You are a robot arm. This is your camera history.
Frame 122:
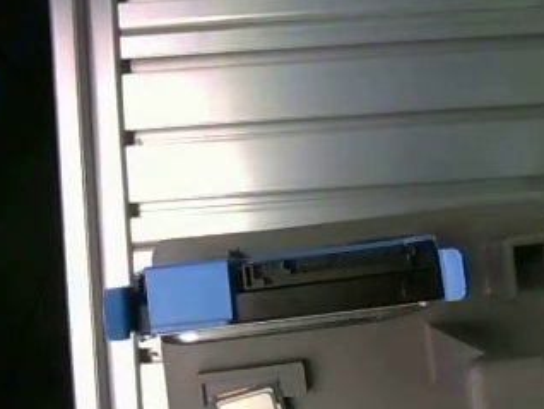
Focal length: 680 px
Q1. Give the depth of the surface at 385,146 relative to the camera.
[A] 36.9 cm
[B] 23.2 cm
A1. A

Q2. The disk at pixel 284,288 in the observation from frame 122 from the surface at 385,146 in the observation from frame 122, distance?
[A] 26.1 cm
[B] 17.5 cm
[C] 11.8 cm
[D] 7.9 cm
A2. B

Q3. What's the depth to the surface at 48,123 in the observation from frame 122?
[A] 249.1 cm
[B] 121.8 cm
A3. B

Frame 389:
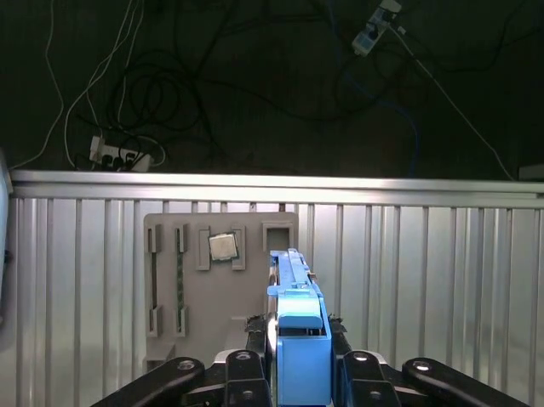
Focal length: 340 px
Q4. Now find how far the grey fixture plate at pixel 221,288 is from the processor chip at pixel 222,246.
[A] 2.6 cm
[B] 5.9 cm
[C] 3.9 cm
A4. B

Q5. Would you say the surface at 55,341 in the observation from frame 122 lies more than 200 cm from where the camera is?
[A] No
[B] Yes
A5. A

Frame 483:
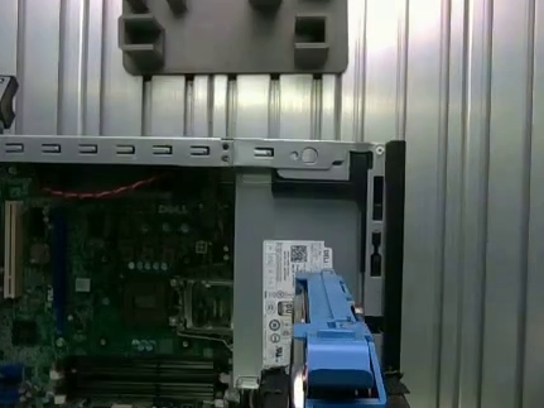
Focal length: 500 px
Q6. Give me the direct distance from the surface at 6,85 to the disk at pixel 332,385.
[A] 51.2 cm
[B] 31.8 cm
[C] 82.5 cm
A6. B

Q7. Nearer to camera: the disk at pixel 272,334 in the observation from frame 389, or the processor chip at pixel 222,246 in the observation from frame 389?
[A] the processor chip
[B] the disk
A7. B

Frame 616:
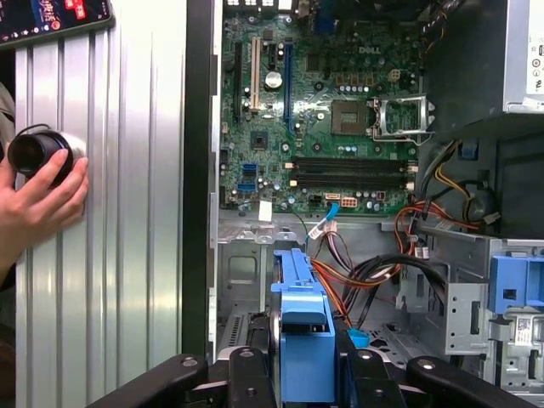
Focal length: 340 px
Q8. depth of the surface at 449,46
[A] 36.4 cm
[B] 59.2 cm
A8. A

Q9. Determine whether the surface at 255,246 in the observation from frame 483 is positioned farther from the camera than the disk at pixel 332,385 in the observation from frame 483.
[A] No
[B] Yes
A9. B

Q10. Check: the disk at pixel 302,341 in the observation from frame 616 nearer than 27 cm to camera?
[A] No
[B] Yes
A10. B

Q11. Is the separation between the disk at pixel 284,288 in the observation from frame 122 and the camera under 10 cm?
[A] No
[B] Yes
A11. A

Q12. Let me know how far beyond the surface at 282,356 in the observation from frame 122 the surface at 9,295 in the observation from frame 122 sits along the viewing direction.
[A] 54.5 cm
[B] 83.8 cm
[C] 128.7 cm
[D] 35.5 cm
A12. B

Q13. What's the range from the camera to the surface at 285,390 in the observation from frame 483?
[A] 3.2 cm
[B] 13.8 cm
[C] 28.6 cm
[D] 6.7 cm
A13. B

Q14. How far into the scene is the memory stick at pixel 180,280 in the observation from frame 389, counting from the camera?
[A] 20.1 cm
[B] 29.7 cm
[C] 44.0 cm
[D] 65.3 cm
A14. C

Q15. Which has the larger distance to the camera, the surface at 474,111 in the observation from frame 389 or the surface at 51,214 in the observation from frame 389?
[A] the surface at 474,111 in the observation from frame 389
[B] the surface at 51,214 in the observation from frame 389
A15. A

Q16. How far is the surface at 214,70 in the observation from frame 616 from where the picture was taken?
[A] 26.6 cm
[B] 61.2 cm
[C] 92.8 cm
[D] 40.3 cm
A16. A

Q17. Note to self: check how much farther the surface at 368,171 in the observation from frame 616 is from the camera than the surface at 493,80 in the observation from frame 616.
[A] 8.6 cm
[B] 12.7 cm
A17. B

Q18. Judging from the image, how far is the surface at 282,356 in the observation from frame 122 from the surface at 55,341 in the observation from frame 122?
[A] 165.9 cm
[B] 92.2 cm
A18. B

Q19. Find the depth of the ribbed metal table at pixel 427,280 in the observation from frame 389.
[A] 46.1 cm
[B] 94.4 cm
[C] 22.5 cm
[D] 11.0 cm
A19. A

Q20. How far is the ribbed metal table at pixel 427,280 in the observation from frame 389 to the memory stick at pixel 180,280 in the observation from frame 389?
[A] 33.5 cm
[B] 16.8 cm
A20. A

